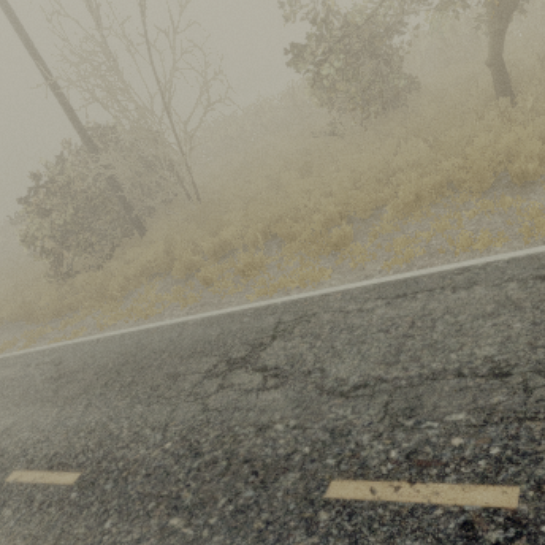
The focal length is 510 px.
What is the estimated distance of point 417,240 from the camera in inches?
310

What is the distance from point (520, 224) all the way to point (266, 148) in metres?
15.4

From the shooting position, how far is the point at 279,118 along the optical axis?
25.4 meters

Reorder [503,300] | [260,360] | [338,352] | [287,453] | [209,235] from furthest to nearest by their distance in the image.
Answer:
[209,235]
[260,360]
[338,352]
[503,300]
[287,453]

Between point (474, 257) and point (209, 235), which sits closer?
point (474, 257)

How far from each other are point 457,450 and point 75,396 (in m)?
6.47

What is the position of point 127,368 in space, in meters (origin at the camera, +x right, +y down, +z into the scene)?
(-2.29, 1.58, 8.30)

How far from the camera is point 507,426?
3586mm

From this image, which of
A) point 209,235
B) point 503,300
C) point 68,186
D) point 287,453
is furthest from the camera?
point 68,186

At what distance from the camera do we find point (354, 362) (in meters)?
5.39

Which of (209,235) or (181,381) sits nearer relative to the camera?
(181,381)

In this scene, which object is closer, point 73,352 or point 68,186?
point 73,352

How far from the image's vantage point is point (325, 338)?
243 inches

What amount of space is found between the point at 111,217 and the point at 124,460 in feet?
40.4

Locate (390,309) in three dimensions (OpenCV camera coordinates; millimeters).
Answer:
(1453, 467, 6087)

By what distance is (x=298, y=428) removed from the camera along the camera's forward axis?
4.79 m

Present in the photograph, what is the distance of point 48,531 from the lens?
5279 millimetres

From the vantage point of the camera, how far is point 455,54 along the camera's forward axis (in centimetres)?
1829

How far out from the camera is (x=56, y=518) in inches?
213

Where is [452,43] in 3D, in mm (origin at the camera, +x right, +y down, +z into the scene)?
(6173, -7572, 18149)

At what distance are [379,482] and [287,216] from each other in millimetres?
8514

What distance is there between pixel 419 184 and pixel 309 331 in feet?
13.2

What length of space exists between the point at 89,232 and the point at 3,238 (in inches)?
721
